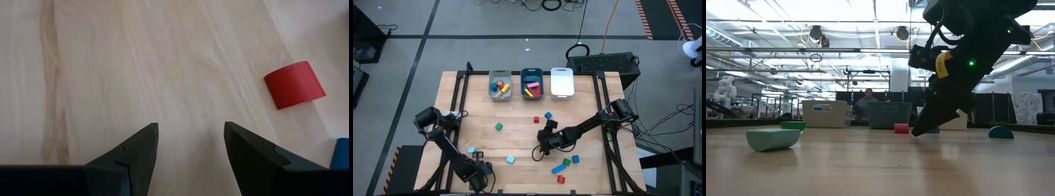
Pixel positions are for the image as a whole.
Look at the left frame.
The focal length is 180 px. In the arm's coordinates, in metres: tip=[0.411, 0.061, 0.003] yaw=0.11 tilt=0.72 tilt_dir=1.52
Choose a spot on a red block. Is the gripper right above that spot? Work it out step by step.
Red block: at (295, 84)
Going straight down, the gripper lands at: (189, 131)
Gap right in the picture ≈ 0.079 m
Gap up in the picture ≈ 0.035 m
Picture right, in the arm's axes = (cos(yaw), sin(yaw)) = (cos(0.11), sin(0.11)) = (0.994, 0.110)
Picture up, in the arm's axes = (-sin(yaw), cos(yaw)) = (-0.110, 0.994)
Move = gap right × picture right + gap up × picture up = 0.079 × (0.994, 0.110) + 0.035 × (-0.110, 0.994) = (0.075, 0.043) m
Target = tip + move = (0.411, 0.061) + (0.075, 0.043) = (0.486, 0.104) m
Distance to move = √(0.075² + 0.043²) = 0.086 m
Lined up (within 0.02 m)? 0.086 ≥ 0.02, so no
